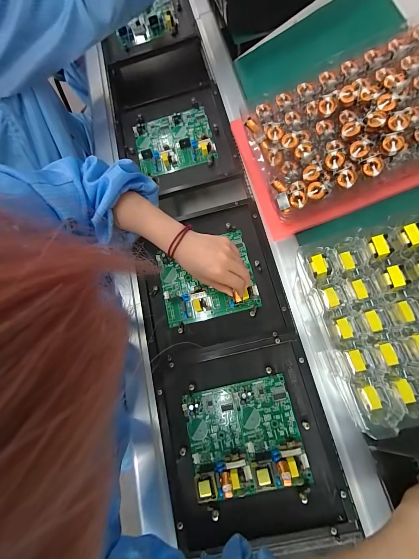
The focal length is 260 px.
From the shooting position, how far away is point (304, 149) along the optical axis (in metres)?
0.353

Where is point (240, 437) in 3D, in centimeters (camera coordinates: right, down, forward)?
(4.4, 22.0, 35.8)

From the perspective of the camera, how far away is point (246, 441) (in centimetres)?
35.6

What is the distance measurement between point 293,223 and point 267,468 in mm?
346

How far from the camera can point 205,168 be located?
48.0 centimetres

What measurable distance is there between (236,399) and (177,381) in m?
0.090

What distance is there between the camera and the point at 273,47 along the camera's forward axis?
51.0 cm

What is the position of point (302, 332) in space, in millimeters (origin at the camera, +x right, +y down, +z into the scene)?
(141, 80, 390)

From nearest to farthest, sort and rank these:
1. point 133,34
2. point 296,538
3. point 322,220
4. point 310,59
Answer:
1. point 296,538
2. point 322,220
3. point 310,59
4. point 133,34

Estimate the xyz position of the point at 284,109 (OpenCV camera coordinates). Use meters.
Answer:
(0.113, -0.254, 0.385)

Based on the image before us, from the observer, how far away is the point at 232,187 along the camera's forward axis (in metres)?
0.565

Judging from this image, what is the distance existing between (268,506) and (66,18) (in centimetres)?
77.1

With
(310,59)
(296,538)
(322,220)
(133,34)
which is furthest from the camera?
(133,34)

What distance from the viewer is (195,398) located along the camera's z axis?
379 millimetres

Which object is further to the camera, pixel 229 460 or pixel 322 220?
pixel 322 220

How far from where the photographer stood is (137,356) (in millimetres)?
420

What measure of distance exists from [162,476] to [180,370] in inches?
6.01

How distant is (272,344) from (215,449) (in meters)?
0.166

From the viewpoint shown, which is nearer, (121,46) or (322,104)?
(322,104)

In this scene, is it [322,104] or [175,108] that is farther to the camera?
[175,108]

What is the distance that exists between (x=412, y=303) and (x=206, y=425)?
31.4 centimetres

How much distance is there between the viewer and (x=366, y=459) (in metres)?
0.343

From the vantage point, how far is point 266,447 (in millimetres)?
351
